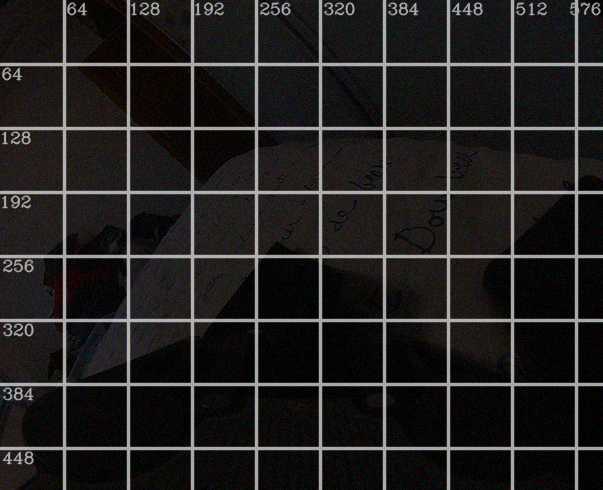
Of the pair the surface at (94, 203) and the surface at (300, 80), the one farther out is the surface at (94, 203).
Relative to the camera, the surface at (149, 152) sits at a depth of 1.990 metres.
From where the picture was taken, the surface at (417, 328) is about 0.103 metres away.
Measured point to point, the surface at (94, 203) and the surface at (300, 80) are 2.058 metres apart.
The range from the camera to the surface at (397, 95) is 0.556 metres.
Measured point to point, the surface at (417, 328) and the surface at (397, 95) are 0.628 metres apart.
